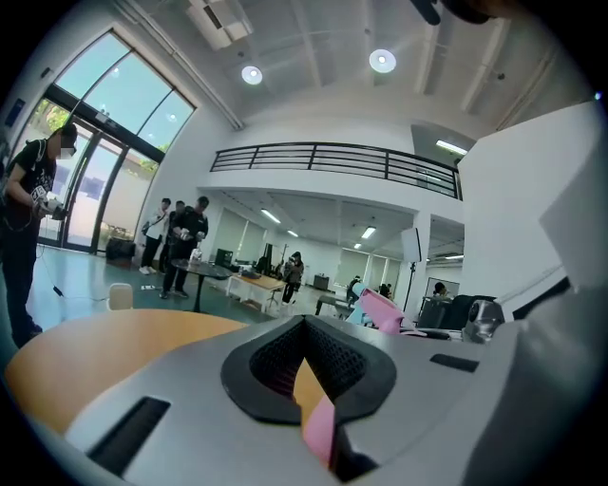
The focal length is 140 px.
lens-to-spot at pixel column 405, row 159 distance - 2.24m.
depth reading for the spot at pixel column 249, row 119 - 3.38m.
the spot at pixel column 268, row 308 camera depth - 3.35m.
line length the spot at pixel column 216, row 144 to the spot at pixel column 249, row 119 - 1.28m.
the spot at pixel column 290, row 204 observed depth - 3.90m.
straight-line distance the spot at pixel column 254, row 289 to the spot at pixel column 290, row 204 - 2.71m.
